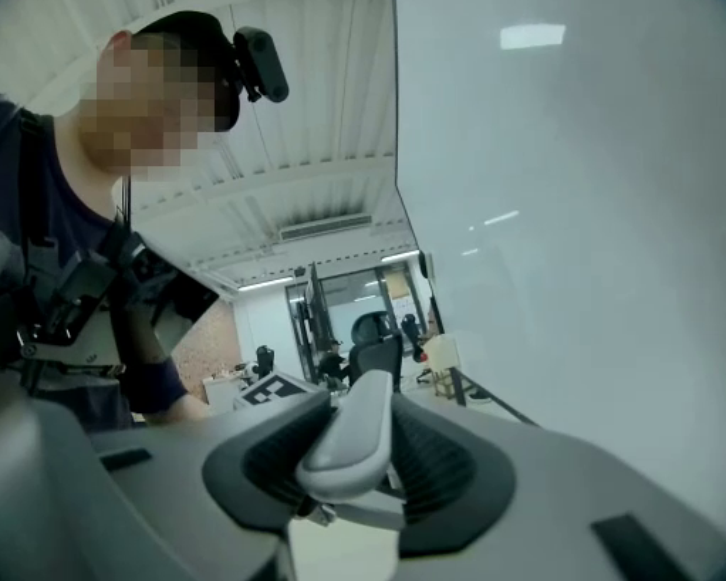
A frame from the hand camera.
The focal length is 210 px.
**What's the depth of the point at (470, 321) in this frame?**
0.54m.

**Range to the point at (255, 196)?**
2.33m.

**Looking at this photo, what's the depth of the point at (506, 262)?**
0.31m.

